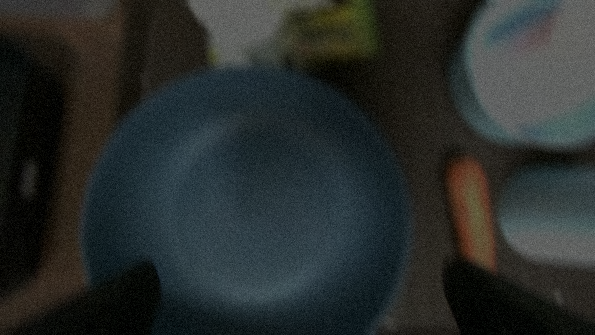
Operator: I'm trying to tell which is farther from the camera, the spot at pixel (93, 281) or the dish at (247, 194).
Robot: The dish at (247, 194).
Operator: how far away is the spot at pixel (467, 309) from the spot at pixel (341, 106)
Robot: 6 inches.
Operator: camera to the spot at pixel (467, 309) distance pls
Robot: 3 inches.
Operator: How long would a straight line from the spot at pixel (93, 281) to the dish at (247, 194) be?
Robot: 4 inches.
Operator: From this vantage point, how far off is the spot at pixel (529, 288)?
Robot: 10 inches.
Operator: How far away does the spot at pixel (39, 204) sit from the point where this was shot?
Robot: 8 inches.
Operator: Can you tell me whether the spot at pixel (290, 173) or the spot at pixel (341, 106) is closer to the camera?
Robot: The spot at pixel (341, 106).
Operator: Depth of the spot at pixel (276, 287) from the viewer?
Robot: 9 inches.
